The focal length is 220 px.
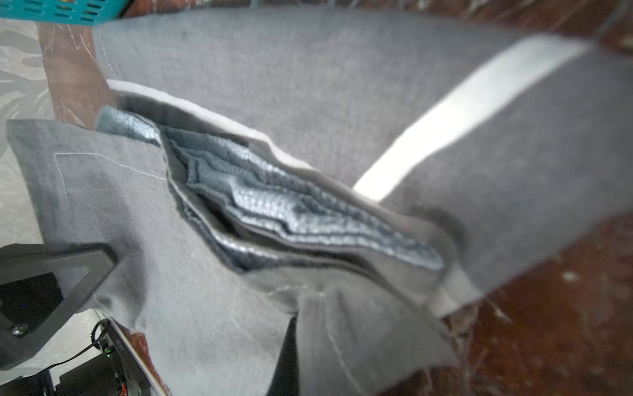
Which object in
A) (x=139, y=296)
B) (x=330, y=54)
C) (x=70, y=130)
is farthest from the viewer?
(x=139, y=296)

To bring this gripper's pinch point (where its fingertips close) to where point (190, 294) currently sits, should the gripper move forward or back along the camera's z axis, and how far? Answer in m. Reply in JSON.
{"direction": "forward", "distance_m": 0.041}

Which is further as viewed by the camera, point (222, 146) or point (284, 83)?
point (222, 146)

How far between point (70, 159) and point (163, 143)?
0.301ft

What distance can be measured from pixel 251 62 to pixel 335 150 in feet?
0.139

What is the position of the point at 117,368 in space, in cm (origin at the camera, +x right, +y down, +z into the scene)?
(-27.9, 22.8, 32.0)

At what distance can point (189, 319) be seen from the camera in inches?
5.61

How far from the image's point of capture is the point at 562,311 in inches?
2.07

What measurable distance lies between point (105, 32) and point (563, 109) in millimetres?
225

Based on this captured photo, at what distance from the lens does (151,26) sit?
108mm

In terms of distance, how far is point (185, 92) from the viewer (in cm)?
10.8

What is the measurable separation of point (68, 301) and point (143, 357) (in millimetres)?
199

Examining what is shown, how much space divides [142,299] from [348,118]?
20.8 cm

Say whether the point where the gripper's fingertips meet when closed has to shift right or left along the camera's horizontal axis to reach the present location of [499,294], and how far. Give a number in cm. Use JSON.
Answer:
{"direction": "right", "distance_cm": 5.0}

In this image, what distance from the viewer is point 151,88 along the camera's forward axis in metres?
0.129

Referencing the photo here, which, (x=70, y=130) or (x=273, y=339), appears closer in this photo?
(x=273, y=339)

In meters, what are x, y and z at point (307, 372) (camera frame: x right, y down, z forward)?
(-0.001, 0.046, 0.063)

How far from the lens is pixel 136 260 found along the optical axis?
0.165 meters

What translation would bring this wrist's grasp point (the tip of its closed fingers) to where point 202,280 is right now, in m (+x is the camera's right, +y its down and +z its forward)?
(-0.062, -0.007, 0.031)

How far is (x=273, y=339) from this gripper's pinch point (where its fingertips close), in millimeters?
27

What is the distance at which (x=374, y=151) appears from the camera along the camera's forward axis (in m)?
0.063

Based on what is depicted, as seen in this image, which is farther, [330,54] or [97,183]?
[97,183]

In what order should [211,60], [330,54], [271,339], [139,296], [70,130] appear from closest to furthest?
[330,54]
[211,60]
[271,339]
[70,130]
[139,296]

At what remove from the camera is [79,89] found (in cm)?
26.9

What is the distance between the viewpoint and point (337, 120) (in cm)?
6.6

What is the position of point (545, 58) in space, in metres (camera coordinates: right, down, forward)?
(0.047, -0.026, 0.045)

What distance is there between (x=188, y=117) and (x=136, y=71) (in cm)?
5.9
